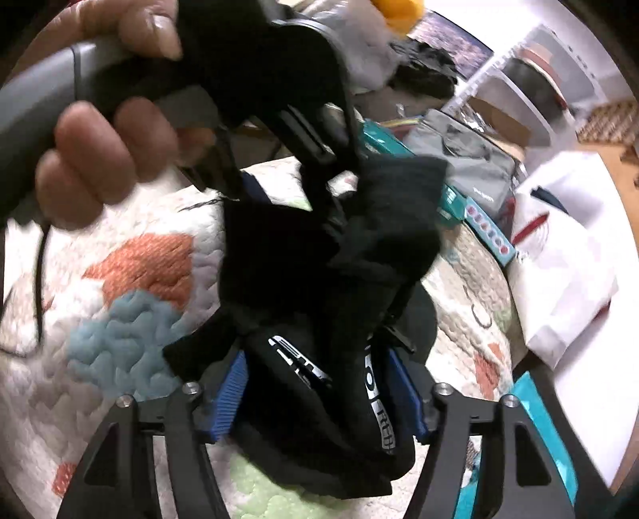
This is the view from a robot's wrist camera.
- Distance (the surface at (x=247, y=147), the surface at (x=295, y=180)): 914 millimetres
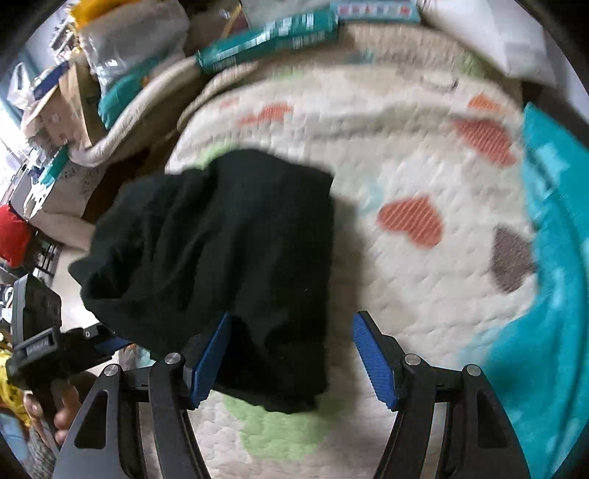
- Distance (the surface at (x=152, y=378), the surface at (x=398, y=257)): 190 millimetres
